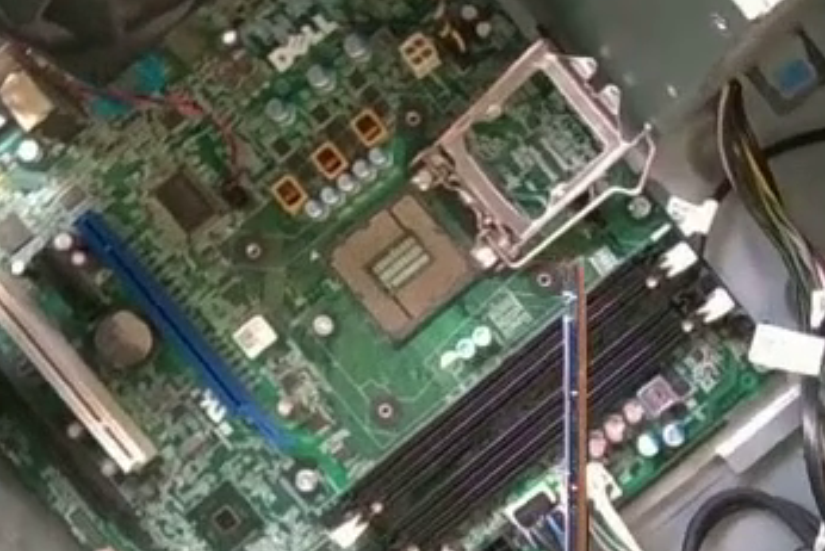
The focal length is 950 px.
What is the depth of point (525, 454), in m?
0.34
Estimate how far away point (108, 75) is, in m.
0.28
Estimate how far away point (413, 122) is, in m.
0.34
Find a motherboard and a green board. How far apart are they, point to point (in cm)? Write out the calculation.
Motherboard: at (246, 311), depth: about 34.5 cm
Green board: at (299, 58), depth: about 33.9 cm
Offset across the image: about 9.3 cm
Depth offset = 34.5 - 33.9 = 0.6 cm
Total distance = sqrt(offset across the image^2 + depth offset^2) = sqrt(9.3^2 + 0.6^2) = 9.3 cm
